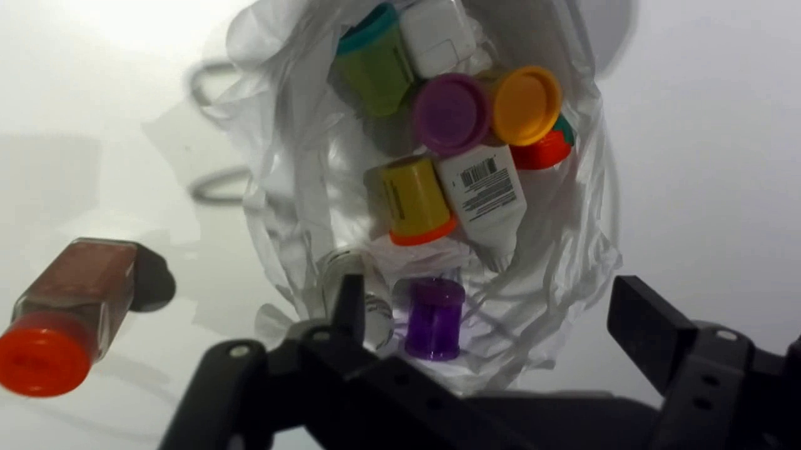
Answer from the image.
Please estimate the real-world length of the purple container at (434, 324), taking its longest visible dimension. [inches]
2.6
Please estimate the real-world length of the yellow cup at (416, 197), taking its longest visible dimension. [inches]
2.4
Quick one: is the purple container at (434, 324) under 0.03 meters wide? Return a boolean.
false
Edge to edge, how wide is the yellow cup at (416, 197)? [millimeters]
41
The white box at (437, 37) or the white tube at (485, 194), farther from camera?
white tube
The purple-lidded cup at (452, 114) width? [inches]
1.9
